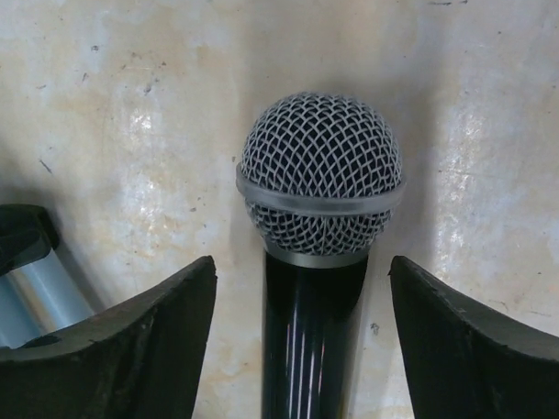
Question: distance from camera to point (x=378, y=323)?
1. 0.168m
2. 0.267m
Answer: 1

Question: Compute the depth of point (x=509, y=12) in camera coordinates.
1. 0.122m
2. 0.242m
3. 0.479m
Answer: 1

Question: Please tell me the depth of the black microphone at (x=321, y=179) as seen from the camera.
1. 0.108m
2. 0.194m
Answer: 1

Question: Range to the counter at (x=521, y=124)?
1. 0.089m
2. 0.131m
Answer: 2

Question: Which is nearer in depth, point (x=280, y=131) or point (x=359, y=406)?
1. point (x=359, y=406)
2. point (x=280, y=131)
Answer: 2

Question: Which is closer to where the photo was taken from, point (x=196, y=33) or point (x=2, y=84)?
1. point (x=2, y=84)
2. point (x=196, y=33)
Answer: 2

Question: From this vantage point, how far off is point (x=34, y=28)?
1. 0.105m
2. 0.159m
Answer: 2

